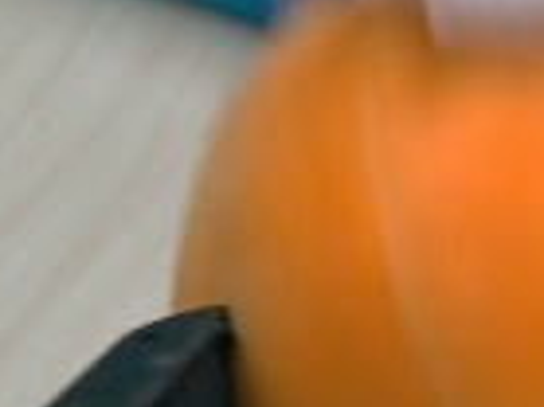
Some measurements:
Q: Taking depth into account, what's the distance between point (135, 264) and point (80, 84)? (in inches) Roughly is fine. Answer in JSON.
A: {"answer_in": 4}
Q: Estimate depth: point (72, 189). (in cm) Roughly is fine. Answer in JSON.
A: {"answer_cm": 28}
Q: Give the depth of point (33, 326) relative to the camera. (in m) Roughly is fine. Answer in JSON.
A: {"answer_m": 0.24}
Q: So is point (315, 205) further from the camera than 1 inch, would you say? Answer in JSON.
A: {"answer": true}
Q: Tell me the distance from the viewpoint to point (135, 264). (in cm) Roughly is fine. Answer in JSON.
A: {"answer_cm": 25}
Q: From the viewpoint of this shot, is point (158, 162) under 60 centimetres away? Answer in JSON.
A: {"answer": true}
